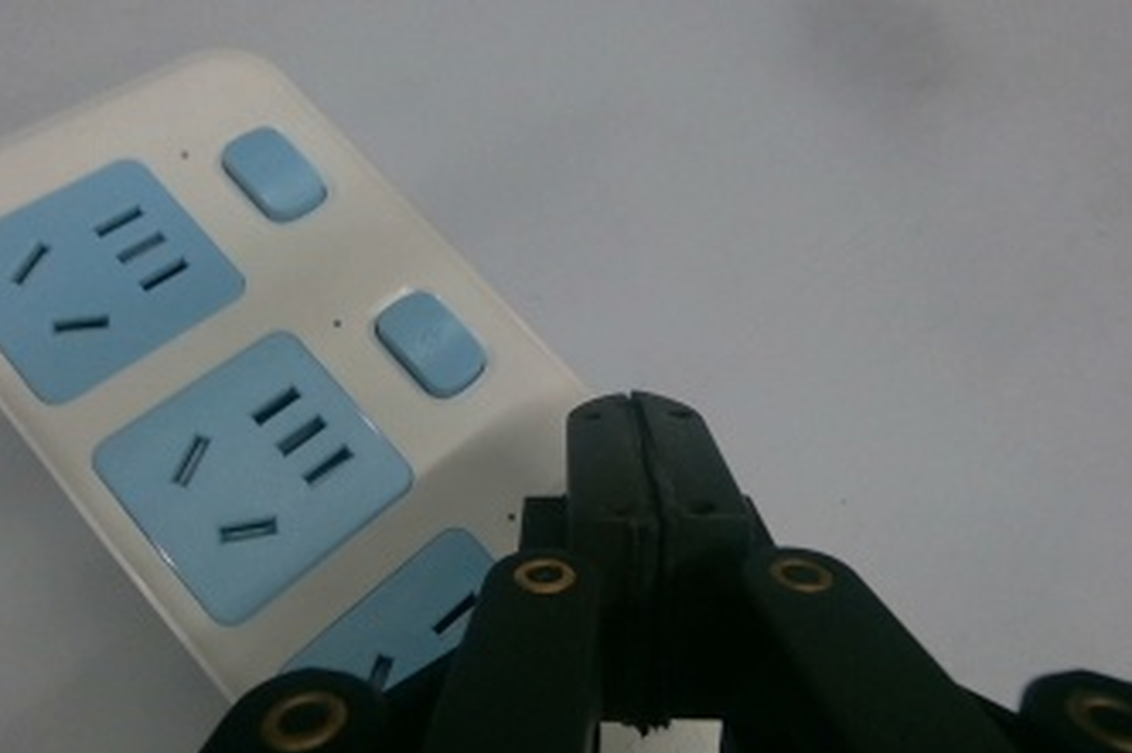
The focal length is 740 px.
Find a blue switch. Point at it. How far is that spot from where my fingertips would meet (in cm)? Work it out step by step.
Where the fingertips would meet: pixel (622, 458), depth: about 11.4 cm
Blue switch: pixel (427, 345), depth: about 12.0 cm
Forward = object depth - fingertip depth = 12.0 - 11.4 = 0.6 cm
Right of the fingertips: about -3.1 cm
Down from the fingertips: about -1.8 cm
Total distance = sqrt(forward^2 + right^2 + down^2) = sqrt(0.6^2 + (-3.1)^2 + (-1.8)^2) = 3.6 cm
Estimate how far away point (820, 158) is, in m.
0.195
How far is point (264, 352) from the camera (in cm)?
11.5
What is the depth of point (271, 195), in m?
0.125
